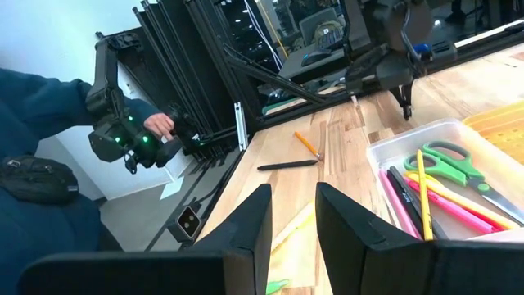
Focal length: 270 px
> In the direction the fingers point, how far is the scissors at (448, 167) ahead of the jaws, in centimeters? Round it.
21
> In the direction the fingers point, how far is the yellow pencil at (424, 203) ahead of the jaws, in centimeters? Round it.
16
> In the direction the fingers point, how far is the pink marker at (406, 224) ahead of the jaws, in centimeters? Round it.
15
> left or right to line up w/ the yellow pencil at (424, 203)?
right
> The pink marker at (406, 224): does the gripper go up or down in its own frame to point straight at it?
down
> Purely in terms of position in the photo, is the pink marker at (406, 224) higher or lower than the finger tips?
lower
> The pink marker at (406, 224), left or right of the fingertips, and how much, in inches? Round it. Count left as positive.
-6
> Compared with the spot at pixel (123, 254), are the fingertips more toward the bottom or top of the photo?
top
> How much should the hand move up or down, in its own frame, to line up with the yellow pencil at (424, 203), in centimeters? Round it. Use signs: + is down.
11
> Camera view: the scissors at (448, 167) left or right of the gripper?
right
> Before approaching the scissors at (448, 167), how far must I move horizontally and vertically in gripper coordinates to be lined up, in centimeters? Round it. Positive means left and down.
[-22, 9]
